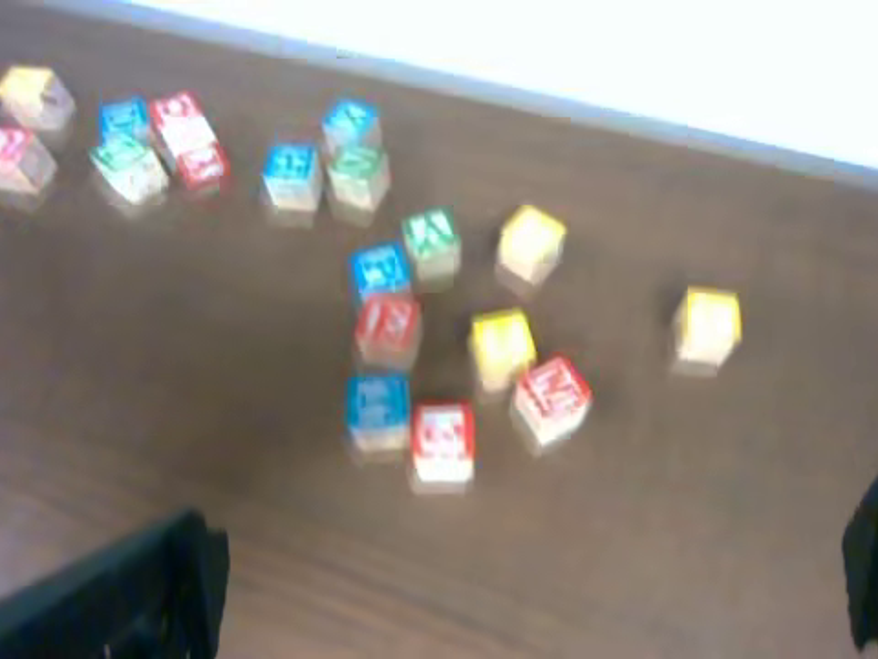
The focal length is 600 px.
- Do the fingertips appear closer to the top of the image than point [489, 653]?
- yes
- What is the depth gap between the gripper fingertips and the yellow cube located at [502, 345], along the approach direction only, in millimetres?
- 229 mm
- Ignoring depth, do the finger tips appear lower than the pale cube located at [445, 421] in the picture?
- yes
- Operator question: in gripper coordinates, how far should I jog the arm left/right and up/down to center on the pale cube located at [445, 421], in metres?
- 0.033 m left / 0.102 m down
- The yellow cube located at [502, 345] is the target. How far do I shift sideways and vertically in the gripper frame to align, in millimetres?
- 4 mm left / 77 mm down
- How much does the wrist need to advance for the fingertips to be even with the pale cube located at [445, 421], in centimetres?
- 18.9 cm
